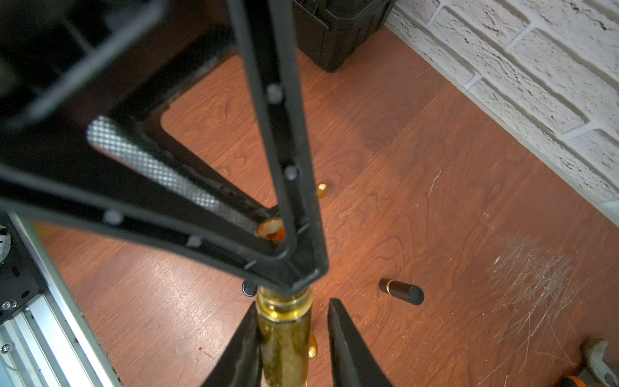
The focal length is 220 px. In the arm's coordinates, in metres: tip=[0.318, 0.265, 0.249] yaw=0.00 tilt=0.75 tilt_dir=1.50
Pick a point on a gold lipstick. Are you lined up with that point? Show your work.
Gold lipstick: at (285, 338)
Spot straight below the gripper: (301, 314)
Gap right in the image ≈ -0.007 m
Gap up in the image ≈ -0.002 m
Image right, in the arm's axes = (cos(yaw), sin(yaw)) = (cos(0.00), sin(0.00)) = (1.000, 0.000)
Image up, in the arm's axes = (-sin(yaw), cos(yaw)) = (0.000, 1.000)
Move = gap right × image right + gap up × image up = -0.007 × (1.000, 0.000) + (-0.002) × (0.000, 1.000) = (-0.007, -0.002) m
New position = tip + move = (0.318, 0.265) + (-0.007, -0.002) = (0.311, 0.263) m
Length of the move = √((-0.007)² + (-0.002)²) = 0.007 m
Lined up (within 0.02 m)? 0.007 < 0.02, so yes
